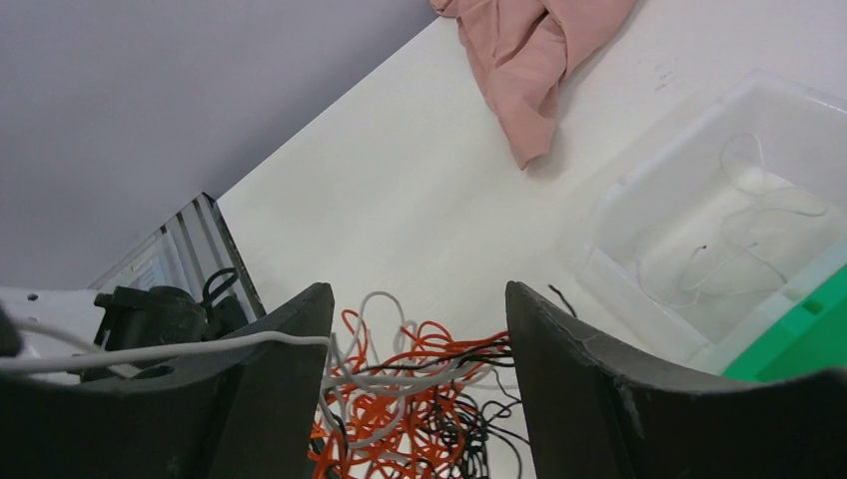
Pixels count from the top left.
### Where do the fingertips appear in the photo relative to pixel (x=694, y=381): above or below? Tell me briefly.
In the photo, the fingertips are above pixel (x=694, y=381).

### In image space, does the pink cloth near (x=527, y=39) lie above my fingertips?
Yes.

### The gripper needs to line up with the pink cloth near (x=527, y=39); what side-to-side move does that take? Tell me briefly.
4.7 inches to the right, roughly.

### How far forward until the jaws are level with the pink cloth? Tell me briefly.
15.6 inches along the approach axis.

